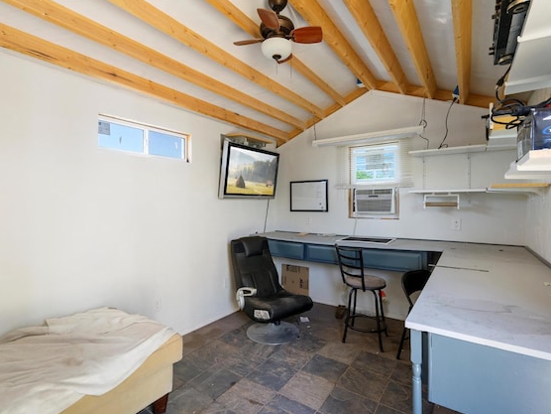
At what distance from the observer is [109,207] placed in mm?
2351

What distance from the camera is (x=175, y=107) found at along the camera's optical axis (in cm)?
286

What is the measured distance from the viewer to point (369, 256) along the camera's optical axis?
2982 mm

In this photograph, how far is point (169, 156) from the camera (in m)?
2.88

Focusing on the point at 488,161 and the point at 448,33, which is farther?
the point at 488,161

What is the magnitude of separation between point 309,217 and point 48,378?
324 centimetres

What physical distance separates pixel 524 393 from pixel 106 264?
2690 millimetres

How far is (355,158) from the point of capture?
372 cm

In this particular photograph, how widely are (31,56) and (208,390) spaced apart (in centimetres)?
265

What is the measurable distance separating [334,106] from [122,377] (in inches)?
143

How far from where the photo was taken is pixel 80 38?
74.1 inches

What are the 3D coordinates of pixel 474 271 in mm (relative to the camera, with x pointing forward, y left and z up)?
(2004, -1412, -458)

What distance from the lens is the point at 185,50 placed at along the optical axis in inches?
85.6

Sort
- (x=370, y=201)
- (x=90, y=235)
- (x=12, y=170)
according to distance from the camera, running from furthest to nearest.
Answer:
(x=370, y=201), (x=90, y=235), (x=12, y=170)

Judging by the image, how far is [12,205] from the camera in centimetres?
183

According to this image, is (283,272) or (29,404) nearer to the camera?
(29,404)

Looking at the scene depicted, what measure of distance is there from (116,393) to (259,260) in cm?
198

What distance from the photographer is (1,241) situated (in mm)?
1794

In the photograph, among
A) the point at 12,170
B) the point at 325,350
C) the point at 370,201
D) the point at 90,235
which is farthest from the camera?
the point at 370,201

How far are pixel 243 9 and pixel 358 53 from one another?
48.4 inches

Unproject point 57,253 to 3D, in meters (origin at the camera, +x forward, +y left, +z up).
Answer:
(2.04, 1.61, -0.34)

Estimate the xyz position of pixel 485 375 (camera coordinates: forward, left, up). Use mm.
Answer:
(1131, -840, -676)

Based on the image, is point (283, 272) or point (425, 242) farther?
point (283, 272)
